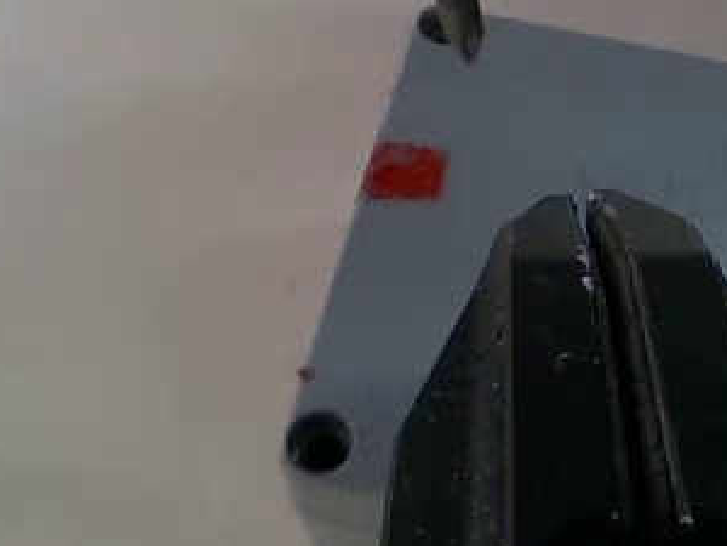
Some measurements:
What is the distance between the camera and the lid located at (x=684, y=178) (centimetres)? 11.9
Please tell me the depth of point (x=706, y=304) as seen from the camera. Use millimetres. 71
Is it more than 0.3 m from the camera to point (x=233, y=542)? no
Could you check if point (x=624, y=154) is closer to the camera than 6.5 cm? no
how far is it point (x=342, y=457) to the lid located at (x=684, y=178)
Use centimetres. 5.5
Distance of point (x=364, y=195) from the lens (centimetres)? 12.6
